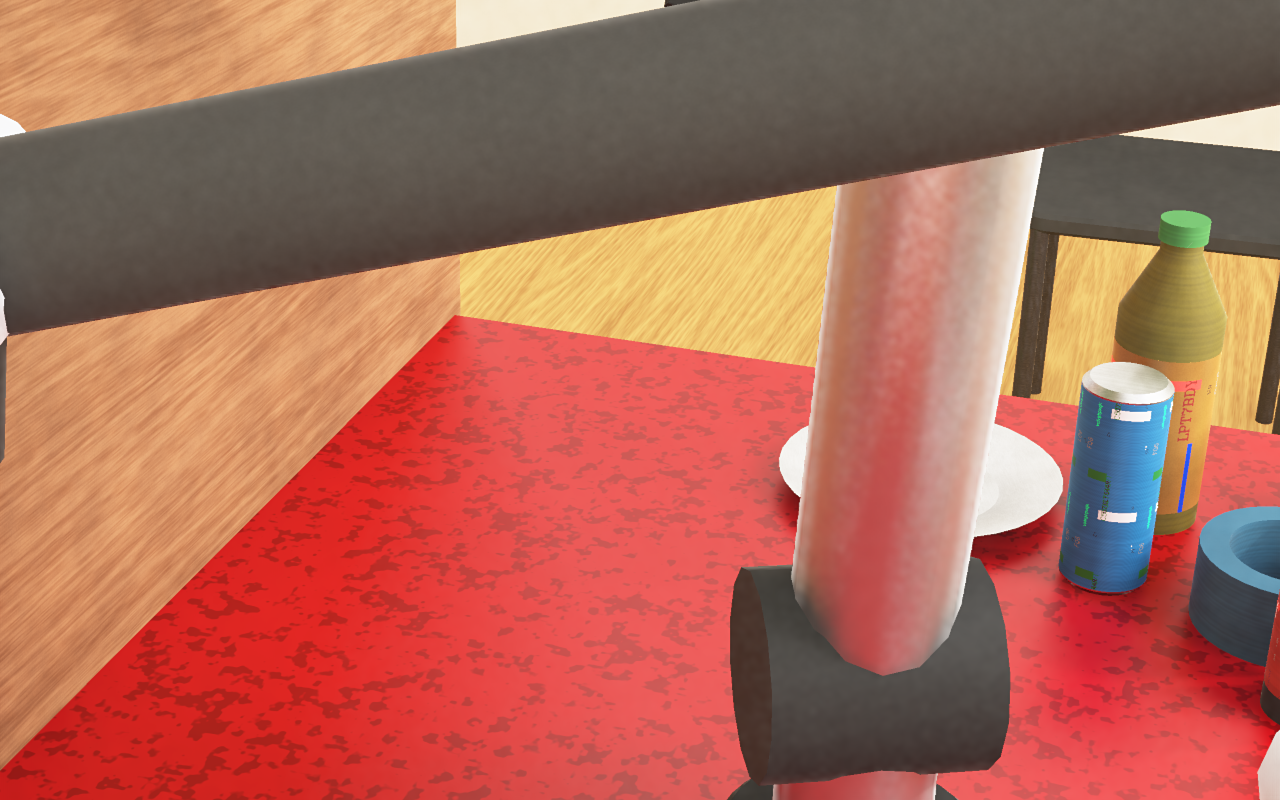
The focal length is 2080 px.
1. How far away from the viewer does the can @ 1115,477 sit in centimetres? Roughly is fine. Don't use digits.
one hundred twenty-one centimetres
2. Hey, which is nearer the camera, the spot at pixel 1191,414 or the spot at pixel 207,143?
the spot at pixel 207,143
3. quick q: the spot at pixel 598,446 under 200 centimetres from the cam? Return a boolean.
true
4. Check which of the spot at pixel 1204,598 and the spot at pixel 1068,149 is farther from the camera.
the spot at pixel 1068,149
